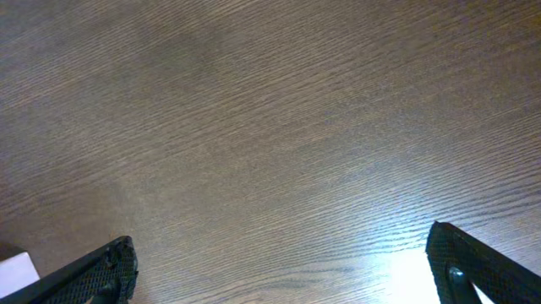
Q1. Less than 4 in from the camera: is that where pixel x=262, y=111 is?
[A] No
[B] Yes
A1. A

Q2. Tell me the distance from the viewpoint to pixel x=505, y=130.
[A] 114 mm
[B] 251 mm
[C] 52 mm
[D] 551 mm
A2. B

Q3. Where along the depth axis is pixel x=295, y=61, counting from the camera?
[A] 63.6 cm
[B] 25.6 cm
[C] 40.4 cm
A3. B

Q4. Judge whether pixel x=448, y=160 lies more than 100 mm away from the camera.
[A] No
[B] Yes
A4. B

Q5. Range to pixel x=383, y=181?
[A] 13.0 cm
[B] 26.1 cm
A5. B

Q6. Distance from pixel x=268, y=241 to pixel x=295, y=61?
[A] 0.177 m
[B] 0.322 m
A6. A

